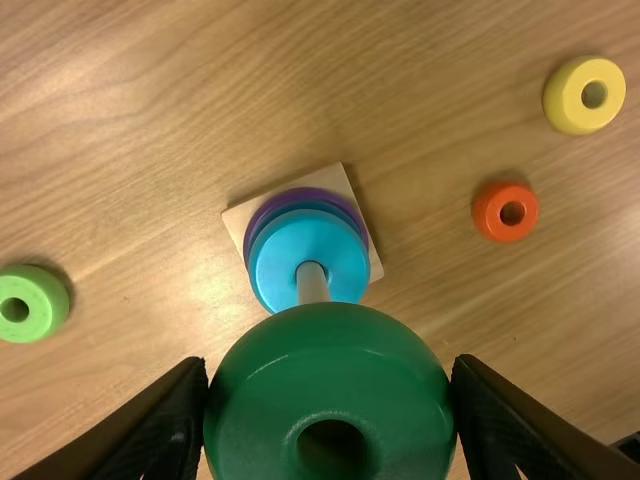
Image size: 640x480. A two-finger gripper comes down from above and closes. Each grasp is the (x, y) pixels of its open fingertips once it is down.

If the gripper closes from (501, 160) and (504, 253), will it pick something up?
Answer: Yes

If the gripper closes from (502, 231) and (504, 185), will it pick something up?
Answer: No

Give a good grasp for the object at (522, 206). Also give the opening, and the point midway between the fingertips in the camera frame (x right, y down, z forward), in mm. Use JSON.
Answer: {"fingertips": [[482, 250], [516, 167]], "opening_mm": 63, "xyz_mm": [125, -20, 277]}

